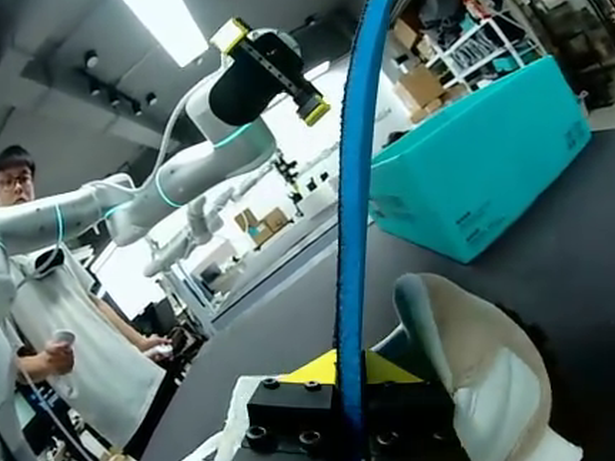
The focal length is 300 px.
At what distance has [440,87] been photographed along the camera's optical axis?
231.6cm

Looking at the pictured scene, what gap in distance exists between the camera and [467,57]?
2819mm

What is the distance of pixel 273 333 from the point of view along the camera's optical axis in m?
0.546

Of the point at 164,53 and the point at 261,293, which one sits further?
the point at 164,53

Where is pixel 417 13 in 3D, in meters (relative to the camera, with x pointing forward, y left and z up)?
(3.634, -1.585, 3.508)

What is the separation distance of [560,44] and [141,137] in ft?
17.883

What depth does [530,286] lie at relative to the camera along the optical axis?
0.627 feet

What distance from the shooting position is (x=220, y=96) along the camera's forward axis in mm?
310

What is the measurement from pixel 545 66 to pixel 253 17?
428.9 centimetres

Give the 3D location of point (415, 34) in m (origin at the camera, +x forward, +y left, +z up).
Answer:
(3.657, -1.523, 3.024)

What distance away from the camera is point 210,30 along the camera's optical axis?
310.4 centimetres

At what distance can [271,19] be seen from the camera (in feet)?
12.017

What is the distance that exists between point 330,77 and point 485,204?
5.059 meters

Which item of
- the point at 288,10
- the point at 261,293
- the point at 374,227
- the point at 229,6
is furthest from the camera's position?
the point at 288,10

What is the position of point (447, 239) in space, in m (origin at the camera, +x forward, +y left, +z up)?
(0.301, -0.151, -0.009)

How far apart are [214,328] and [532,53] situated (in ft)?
12.257

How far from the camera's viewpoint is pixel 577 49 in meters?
1.931

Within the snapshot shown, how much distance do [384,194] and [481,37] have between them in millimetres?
3295

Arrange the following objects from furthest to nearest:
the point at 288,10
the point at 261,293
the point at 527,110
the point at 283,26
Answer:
the point at 283,26
the point at 288,10
the point at 261,293
the point at 527,110

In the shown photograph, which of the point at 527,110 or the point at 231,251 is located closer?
the point at 527,110

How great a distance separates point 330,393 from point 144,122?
4.369 metres

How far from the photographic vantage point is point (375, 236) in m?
0.634

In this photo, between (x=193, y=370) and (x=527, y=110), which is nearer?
(x=527, y=110)
